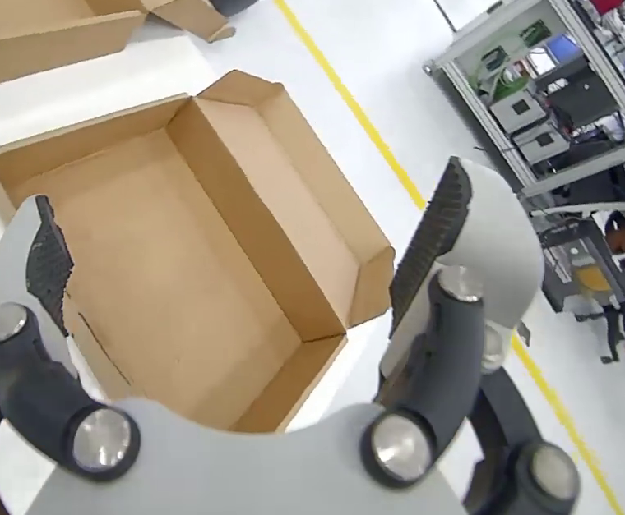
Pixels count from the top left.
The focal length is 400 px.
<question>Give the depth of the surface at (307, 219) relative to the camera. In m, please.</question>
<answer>0.545m</answer>
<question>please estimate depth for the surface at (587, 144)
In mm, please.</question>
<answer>2902mm</answer>
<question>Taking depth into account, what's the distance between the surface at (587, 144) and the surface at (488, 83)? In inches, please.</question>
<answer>32.3in</answer>
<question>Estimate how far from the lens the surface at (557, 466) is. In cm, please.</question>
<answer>7.8cm</answer>
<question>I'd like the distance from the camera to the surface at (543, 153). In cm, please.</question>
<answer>294.0cm</answer>
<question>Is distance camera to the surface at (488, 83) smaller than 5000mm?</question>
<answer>yes</answer>
